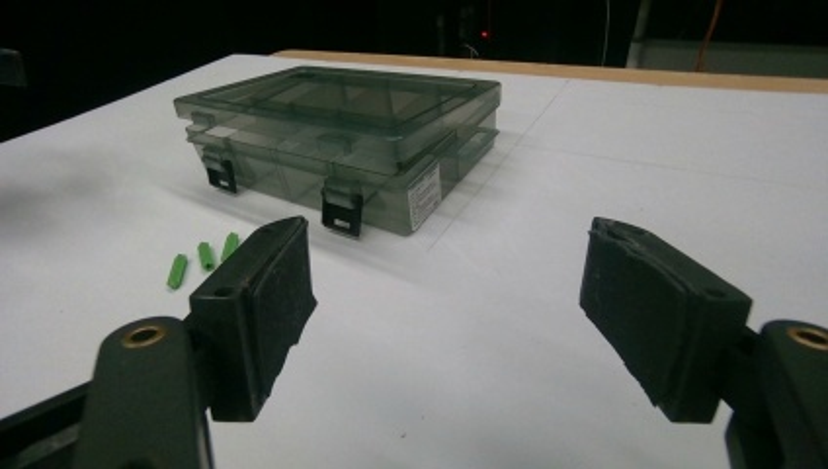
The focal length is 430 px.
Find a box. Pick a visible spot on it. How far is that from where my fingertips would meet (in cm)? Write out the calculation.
Where the fingertips would meet: pixel (446, 259), depth ≈ 11.2 cm
Box: pixel (354, 141), depth ≈ 21.9 cm
Forward = object depth − fingertip depth = 21.9 − 11.2 = 10.7 cm
Right of the fingertips ≈ -3.9 cm
Down from the fingertips ≈ -5.4 cm
Straight-line distance = √(forward² + right² + down²) = √(10.7² + (-3.9)² + (-5.4)²) = 12.6 cm
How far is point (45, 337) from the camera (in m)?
0.216
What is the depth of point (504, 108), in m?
0.379
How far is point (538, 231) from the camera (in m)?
0.239
